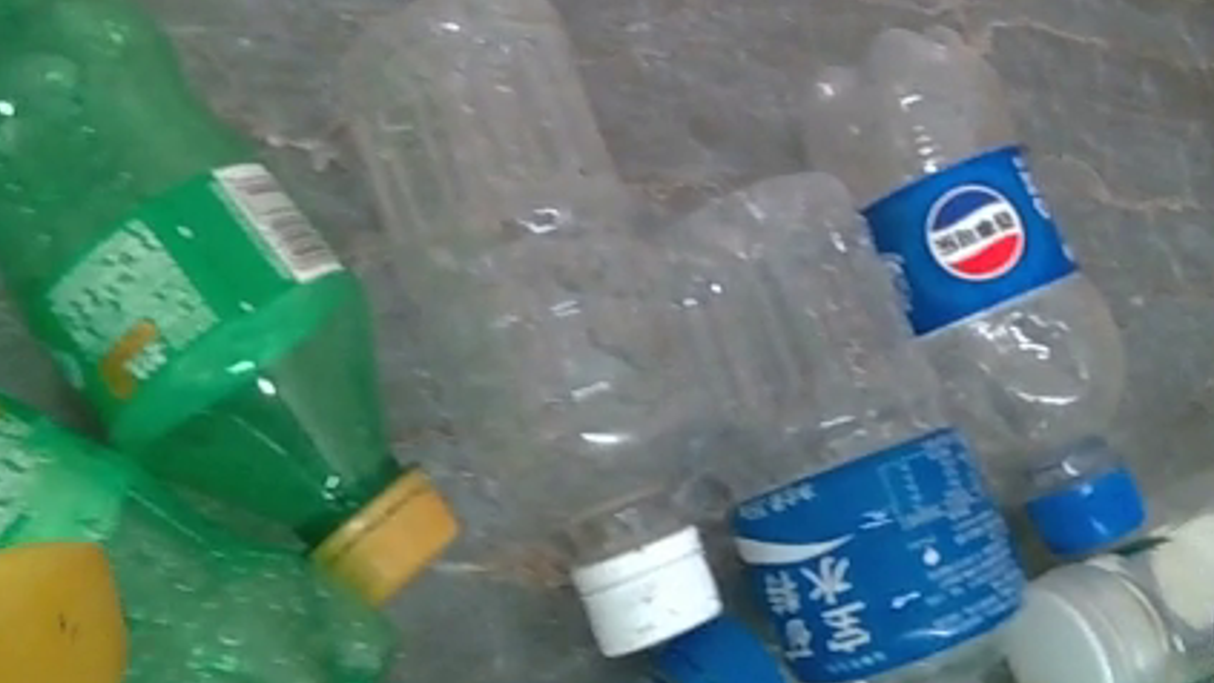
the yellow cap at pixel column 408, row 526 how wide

18 mm

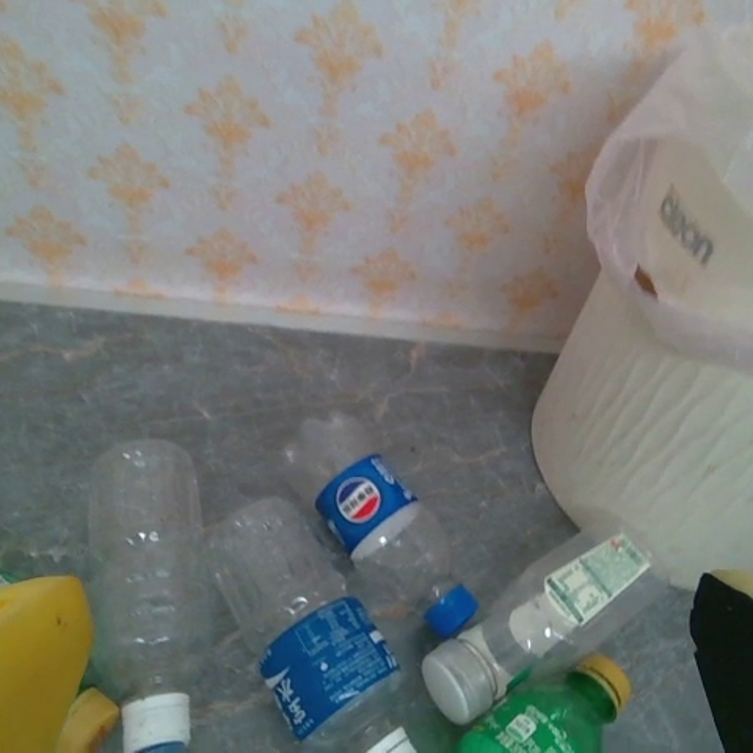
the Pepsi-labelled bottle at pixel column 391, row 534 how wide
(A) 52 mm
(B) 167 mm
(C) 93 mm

A

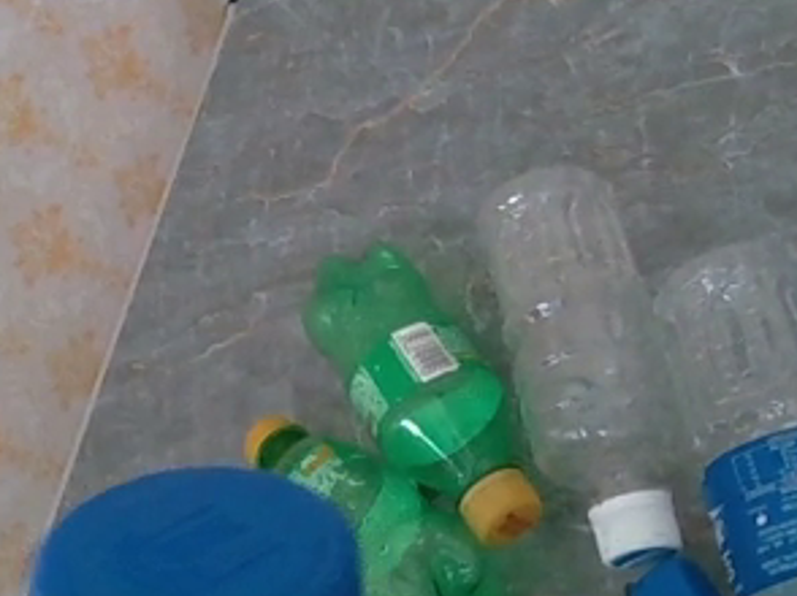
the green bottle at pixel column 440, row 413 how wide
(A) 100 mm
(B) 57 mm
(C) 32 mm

B

